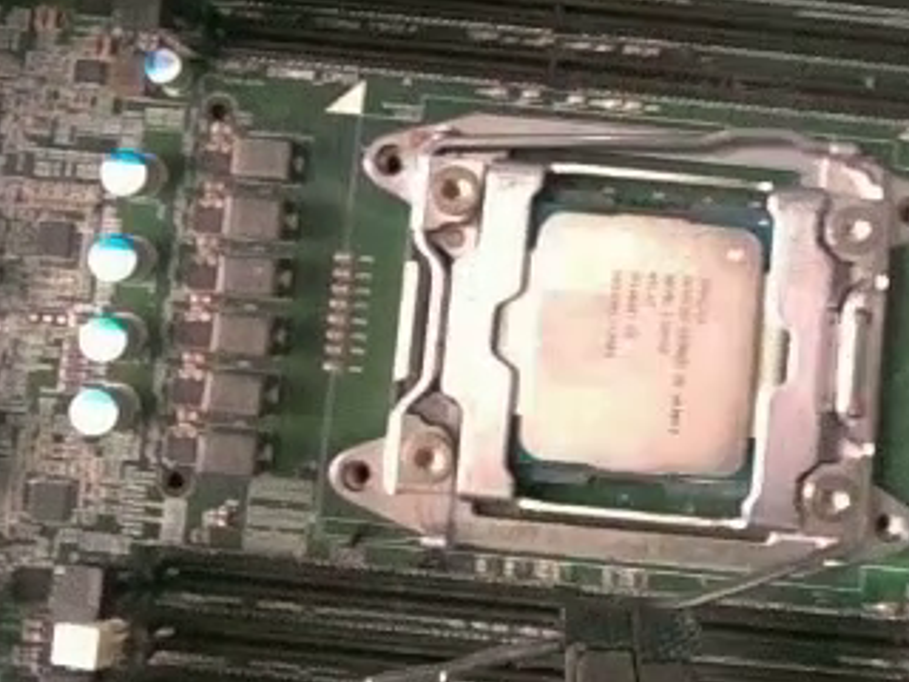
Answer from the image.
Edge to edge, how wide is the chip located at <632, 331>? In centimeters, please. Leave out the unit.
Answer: 4.4
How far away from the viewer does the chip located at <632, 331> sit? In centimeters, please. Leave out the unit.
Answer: 19.5
